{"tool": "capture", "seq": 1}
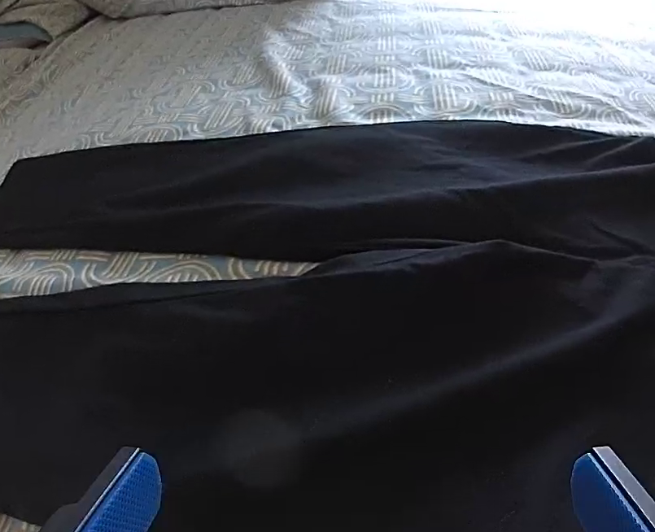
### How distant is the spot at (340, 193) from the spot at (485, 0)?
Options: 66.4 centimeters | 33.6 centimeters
66.4 centimeters

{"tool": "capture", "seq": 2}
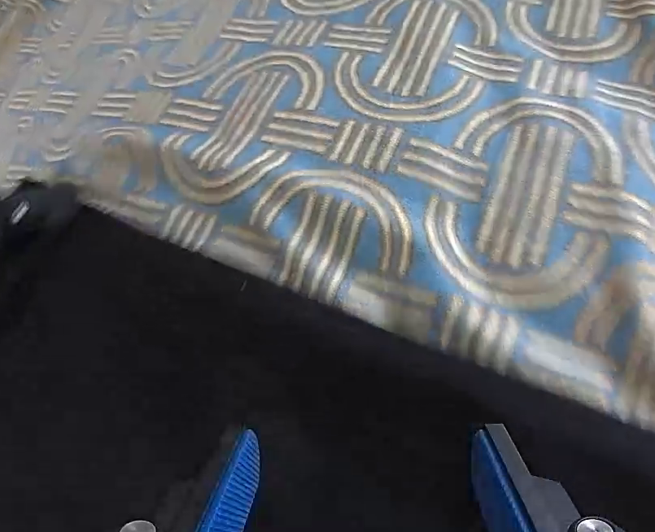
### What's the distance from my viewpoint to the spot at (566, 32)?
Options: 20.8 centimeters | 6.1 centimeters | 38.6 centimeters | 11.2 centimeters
20.8 centimeters

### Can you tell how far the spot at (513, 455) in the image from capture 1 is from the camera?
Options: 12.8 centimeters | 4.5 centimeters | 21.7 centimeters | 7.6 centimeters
21.7 centimeters

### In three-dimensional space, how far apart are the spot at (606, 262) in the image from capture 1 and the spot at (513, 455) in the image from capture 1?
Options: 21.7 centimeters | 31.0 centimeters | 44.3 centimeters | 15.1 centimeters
15.1 centimeters

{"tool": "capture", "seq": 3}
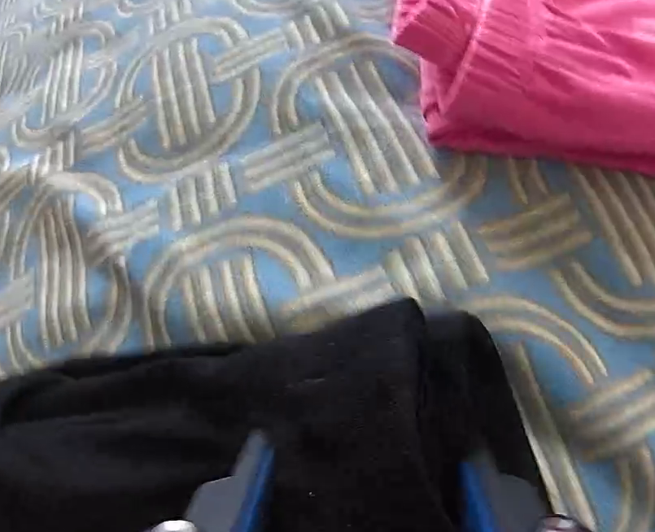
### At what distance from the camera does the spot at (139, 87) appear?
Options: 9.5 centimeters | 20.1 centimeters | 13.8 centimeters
20.1 centimeters

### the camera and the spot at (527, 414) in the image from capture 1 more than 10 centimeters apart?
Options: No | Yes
Yes

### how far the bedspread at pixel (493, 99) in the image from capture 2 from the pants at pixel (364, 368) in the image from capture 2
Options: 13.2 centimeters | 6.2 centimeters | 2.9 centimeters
13.2 centimeters

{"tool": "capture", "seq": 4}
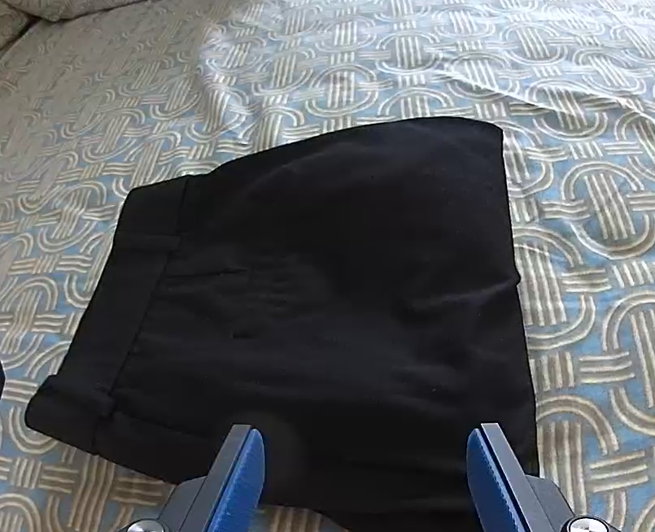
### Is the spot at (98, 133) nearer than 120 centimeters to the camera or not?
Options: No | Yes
Yes

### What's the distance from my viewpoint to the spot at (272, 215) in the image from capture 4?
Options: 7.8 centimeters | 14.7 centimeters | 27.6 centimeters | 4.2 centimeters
27.6 centimeters

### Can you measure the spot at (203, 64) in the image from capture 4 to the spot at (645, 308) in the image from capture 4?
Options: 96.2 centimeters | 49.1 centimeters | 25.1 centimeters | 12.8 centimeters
49.1 centimeters

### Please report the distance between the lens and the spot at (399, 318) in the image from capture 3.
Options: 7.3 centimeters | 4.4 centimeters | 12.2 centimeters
12.2 centimeters

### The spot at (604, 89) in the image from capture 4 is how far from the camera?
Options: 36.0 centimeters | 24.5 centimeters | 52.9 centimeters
36.0 centimeters

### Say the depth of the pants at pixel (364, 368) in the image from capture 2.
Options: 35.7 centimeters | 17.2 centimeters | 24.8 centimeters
17.2 centimeters

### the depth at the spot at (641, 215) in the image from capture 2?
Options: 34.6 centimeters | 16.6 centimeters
16.6 centimeters

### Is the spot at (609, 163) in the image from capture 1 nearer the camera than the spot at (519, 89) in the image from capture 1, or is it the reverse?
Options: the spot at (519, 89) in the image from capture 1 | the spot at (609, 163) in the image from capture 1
the spot at (609, 163) in the image from capture 1

